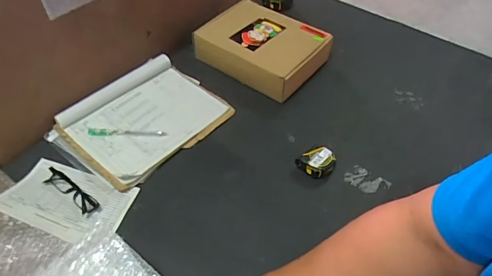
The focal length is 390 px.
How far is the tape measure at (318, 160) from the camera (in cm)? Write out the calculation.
Edges: (298, 168), (332, 151)
Real size ≈ 7.3 cm
Apparent size = √((332 − 298)² + (168 − 151)²) = 38 px
Distance from the camera = focal length × real size ÷ apparent size = 390 × 7.3 ÷ 38 = 74.9 cm
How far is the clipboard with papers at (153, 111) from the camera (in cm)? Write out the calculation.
Edges: (87, 164), (200, 85)
Real size ≈ 28.8 cm
Apparent size = √((200 − 87)² + (164 − 85)²) = 138 px
Distance from the camera = focal length × real size ÷ apparent size = 390 × 28.8 ÷ 138 = 81.4 cm
